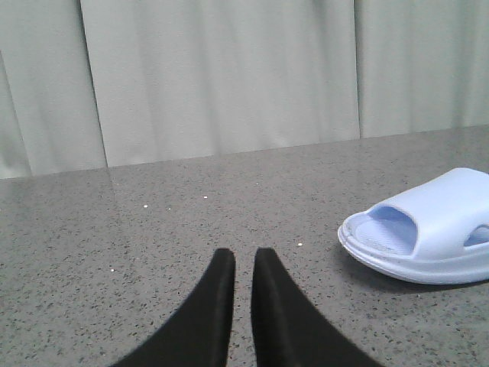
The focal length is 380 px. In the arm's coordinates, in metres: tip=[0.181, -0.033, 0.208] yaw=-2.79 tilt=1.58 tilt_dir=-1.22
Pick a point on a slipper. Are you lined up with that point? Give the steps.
Slipper: pixel (425, 236)
Spot straight below the gripper: below the image
Gap right in the image ≈ 0.119 m
Gap up in the image ≈ 0.131 m
Image right, in the arm's axes = (cos(yaw), sin(yaw)) = (cos(-2.79), sin(-2.79)) = (-0.939, -0.344)
Image up, in the arm's axes = (-sin(yaw), cos(yaw)) = (0.344, -0.939)
Move = gap right × image right + gap up × image up = 0.119 × (-0.939, -0.344) + 0.131 × (0.344, -0.939) = (-0.067, -0.164) m
New position = tip + move = (0.181, -0.033) + (-0.067, -0.164) = (0.114, -0.197) m
Distance to move = √((-0.067)² + (-0.164)²) = 0.177 m
Lined up (within 0.02 m)? 0.177 ≥ 0.02, so no
